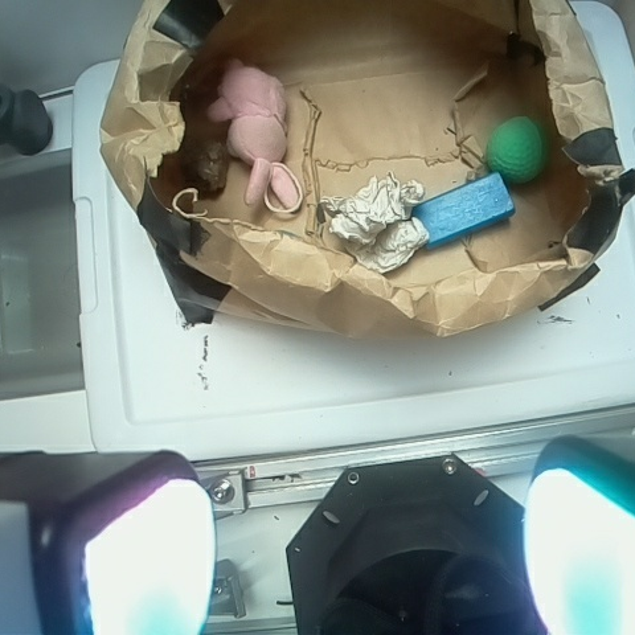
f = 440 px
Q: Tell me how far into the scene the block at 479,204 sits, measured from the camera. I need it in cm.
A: Looks like 27.6 cm.
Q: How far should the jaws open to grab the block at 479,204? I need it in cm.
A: It's about 2.9 cm across.
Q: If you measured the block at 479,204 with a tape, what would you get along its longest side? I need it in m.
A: I'd put the block at 479,204 at 0.056 m.
